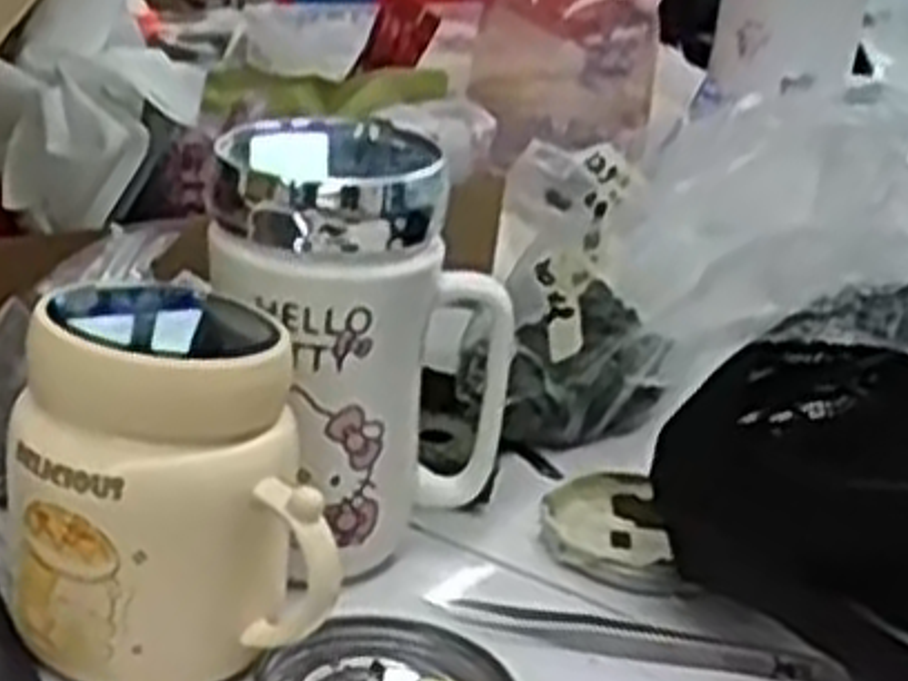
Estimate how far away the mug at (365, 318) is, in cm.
51.9
